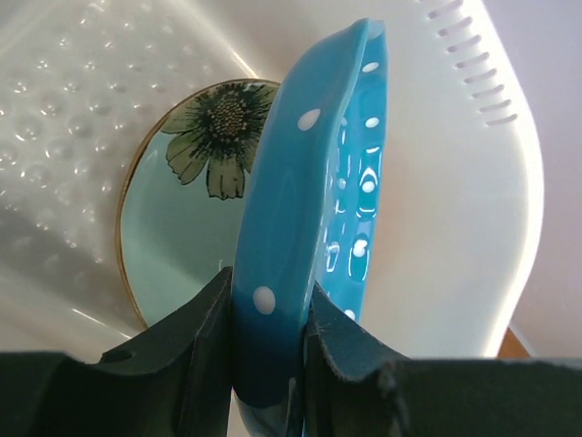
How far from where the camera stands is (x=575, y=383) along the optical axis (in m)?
0.033

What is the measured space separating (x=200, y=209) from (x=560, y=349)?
0.574 metres

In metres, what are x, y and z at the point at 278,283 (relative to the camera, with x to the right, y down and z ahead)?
(-0.003, 0.017, 0.101)

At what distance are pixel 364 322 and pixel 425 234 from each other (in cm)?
8.3

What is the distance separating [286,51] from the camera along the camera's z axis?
0.275m

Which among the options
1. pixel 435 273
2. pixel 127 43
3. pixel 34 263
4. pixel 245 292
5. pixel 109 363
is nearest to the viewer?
pixel 109 363

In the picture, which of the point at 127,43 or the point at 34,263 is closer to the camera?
the point at 34,263

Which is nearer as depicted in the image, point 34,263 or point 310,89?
point 310,89

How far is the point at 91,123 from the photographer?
23.2cm

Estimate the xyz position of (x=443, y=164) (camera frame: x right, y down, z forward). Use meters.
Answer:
(0.112, -0.040, 0.292)

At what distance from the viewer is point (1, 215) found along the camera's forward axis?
0.206 metres

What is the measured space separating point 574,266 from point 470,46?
279mm

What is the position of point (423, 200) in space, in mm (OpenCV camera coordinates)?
(105, -14, 313)

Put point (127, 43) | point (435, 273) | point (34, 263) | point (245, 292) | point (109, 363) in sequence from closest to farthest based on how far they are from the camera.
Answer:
point (109, 363)
point (245, 292)
point (34, 263)
point (127, 43)
point (435, 273)

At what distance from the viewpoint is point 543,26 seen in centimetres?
21.8

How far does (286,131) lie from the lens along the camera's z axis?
0.350 ft

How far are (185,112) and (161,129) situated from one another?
0.063 feet

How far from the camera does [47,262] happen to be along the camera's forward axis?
219mm

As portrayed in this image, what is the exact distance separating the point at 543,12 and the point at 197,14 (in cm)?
20.9

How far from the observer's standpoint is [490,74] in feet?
0.750

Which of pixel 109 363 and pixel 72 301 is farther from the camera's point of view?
pixel 72 301

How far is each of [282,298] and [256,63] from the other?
0.757 feet

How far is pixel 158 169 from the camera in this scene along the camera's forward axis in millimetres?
225
